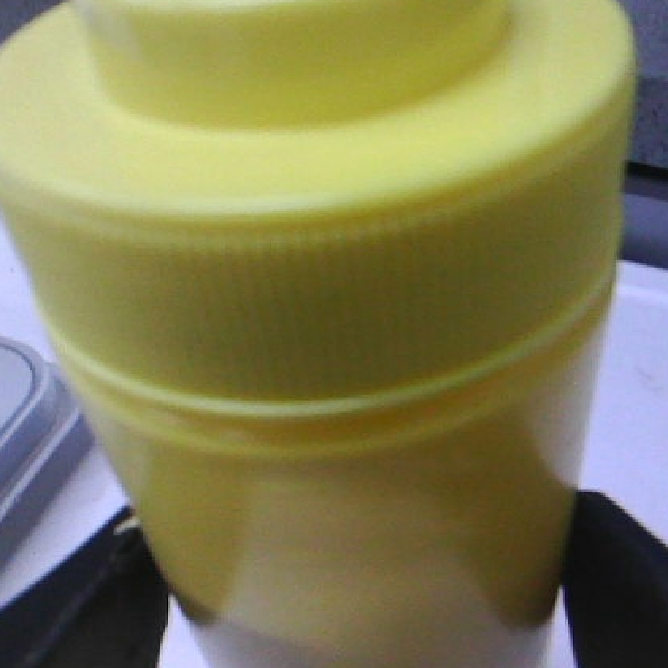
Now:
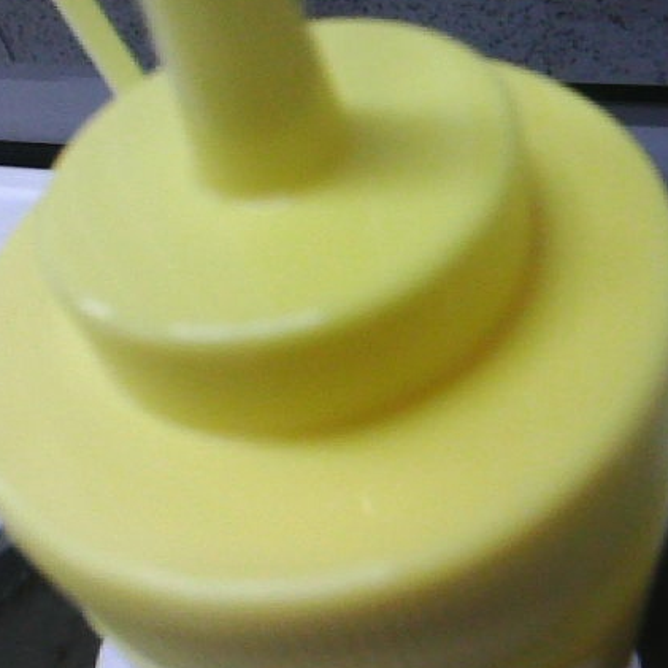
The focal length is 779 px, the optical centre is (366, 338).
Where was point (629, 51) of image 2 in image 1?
hidden
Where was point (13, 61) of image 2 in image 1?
hidden
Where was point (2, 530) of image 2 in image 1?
[56, 454]
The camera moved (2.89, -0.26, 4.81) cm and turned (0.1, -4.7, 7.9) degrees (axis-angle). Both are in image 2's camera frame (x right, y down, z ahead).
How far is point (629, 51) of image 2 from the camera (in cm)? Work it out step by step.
In image 1: hidden, so can't triangulate
Depth ≈ 26.6 cm
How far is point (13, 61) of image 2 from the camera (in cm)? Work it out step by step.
In image 1: hidden, so can't triangulate
Depth ≈ 33.8 cm
